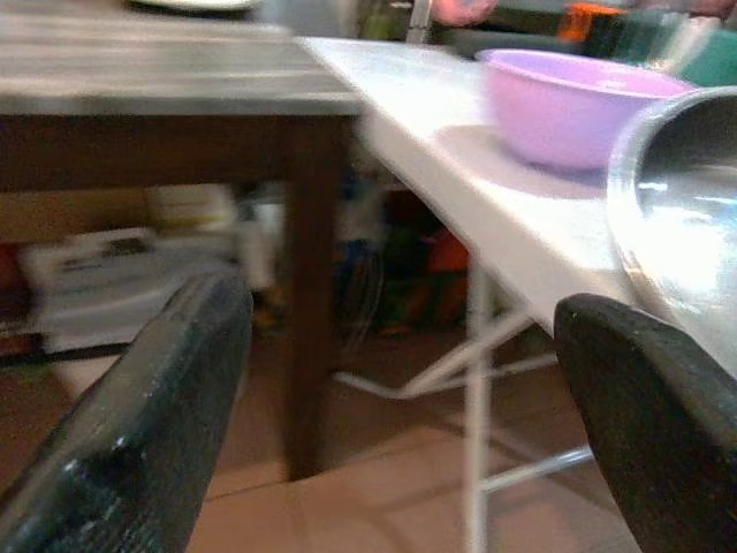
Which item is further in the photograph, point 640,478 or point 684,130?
point 684,130

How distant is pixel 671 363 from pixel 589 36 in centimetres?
88.7

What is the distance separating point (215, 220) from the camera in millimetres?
966

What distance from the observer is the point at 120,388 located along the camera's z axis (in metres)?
0.06

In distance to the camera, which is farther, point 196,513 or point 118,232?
point 118,232

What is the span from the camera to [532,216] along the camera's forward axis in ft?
0.90

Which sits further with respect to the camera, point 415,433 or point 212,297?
point 415,433

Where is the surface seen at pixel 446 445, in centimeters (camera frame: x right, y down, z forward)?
(14.9, 34.4, 93.6)

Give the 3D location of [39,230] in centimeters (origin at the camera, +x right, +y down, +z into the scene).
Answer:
(-60.2, -7.6, 84.3)

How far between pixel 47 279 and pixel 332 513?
0.66 m

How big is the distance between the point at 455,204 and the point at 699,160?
0.16 m

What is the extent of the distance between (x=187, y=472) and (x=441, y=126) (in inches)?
14.65

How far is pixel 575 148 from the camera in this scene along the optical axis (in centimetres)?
31.0

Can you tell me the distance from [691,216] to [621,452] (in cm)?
16.4

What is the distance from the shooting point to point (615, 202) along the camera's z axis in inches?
6.34

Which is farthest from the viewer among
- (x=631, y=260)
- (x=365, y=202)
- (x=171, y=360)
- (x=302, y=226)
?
(x=365, y=202)

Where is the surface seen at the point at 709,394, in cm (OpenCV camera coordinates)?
(4.4, 1.6, 6.1)

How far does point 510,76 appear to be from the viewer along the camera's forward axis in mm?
303

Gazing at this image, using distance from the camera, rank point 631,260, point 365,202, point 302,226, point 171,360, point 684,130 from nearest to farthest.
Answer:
point 171,360 → point 631,260 → point 684,130 → point 302,226 → point 365,202

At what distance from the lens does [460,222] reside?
331 mm

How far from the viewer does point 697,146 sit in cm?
20.0

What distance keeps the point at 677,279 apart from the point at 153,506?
0.665 feet

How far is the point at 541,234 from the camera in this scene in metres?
0.26
